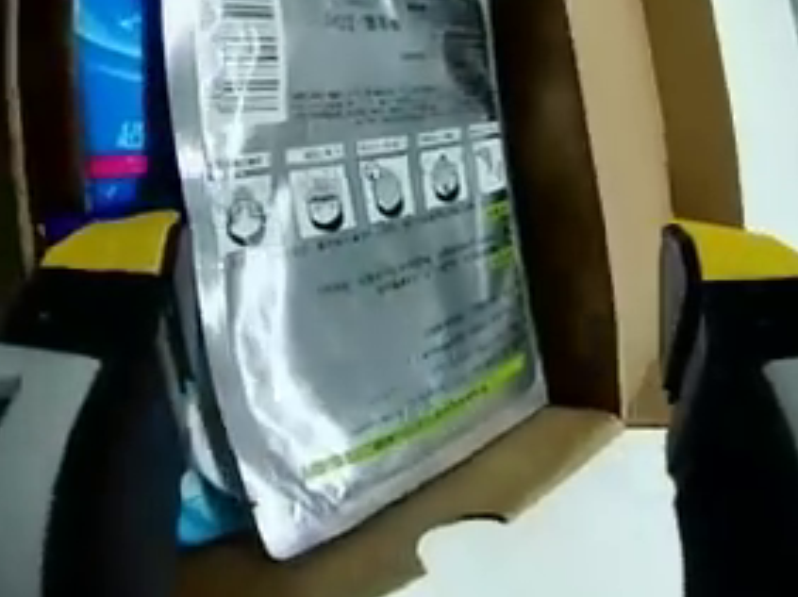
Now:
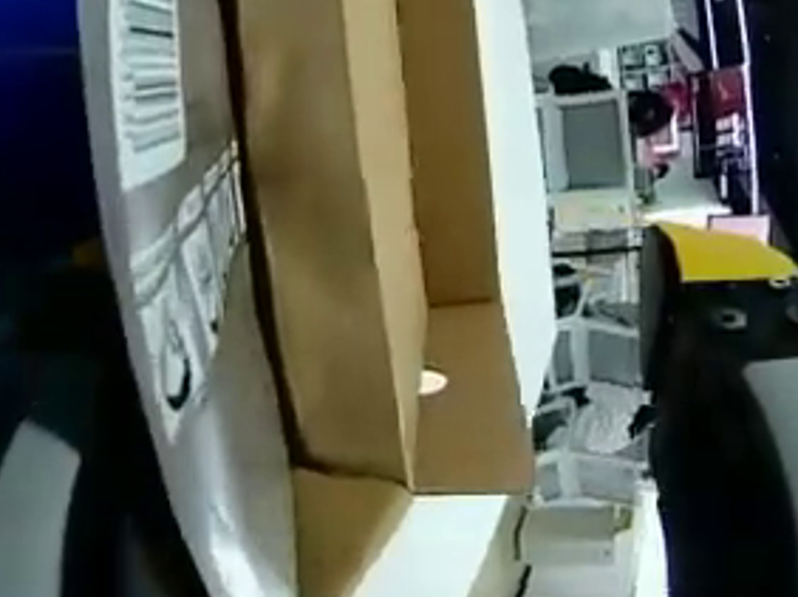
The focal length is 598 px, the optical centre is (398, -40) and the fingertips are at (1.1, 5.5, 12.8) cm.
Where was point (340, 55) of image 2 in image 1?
[569, 60]
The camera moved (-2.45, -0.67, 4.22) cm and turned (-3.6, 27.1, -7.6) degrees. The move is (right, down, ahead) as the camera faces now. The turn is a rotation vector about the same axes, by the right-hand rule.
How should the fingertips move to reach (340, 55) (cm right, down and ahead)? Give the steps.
In image 1: (569, 60)
Lens distortion: too large to triangulate
Depth by eye: about 14.3 cm
Right of the camera = (x - centre x) * depth / focal length = (340 - 398) * 14.3 / 598 = -1.4 cm
Down from the camera = (y - centre y) * depth / focal length = (55 - (-40)) * 14.3 / 598 = 2.3 cm
Offset = (right, down, depth) - fingertips = (-1.4, 2.3, 14.3) - (1.1, 5.5, 12.8) = (-2.5, -3.2, 1.5) cm
Between the fingers? no
